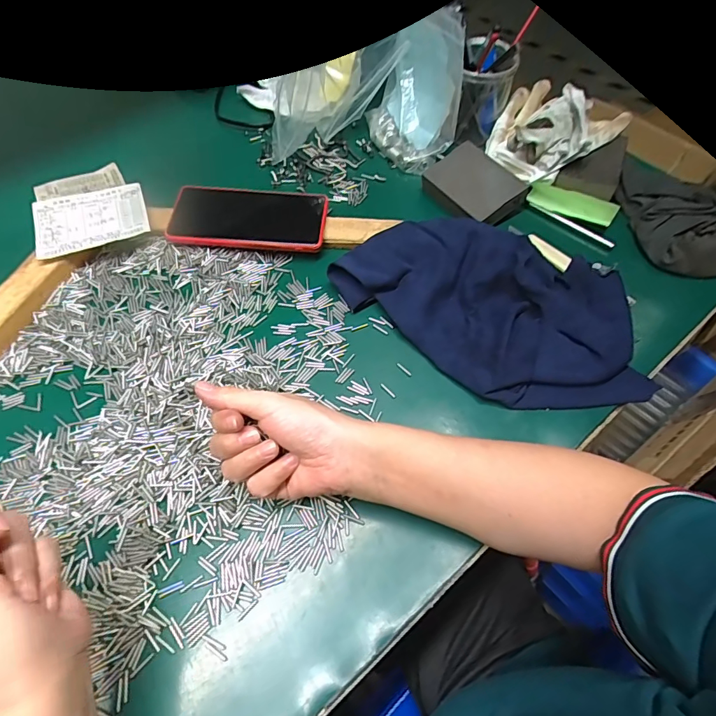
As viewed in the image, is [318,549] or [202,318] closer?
[318,549]

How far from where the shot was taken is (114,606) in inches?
12.01

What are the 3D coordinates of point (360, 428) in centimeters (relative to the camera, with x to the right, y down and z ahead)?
(0.2, 4.8, 30.2)

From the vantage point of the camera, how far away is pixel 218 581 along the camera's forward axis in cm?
31.7

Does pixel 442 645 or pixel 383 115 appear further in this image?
pixel 383 115

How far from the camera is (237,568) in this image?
1.051 ft

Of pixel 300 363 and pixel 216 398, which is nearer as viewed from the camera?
pixel 216 398

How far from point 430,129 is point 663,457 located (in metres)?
0.485

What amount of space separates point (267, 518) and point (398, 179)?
42.0 centimetres

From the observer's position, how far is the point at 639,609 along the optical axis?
0.760ft

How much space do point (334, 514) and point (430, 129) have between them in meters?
0.451

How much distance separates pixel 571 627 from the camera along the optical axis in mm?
477

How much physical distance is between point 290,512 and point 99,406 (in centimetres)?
19.7

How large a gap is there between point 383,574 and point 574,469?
0.154 metres

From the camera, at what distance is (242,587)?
0.314 m

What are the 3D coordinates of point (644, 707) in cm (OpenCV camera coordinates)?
(13.1, 16.0, 20.1)

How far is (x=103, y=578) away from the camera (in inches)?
12.46

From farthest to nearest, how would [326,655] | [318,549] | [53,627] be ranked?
[318,549] → [326,655] → [53,627]

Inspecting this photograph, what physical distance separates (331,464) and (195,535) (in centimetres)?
12.8

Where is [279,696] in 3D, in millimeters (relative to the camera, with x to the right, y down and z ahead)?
(-50, 219, 284)

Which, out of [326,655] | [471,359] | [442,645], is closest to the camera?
[326,655]

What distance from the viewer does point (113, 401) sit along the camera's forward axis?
1.269ft

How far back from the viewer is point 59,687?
0.711ft
